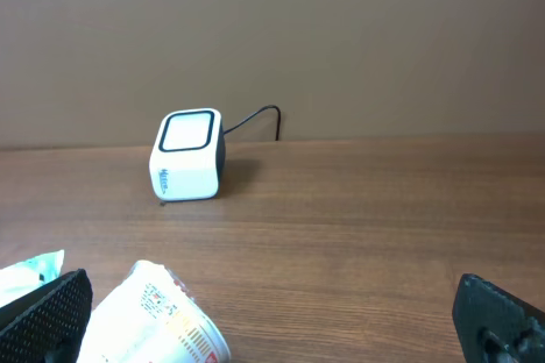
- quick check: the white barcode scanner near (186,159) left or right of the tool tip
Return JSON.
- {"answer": "left"}
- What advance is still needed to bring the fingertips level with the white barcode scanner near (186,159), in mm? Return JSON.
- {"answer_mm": 364}
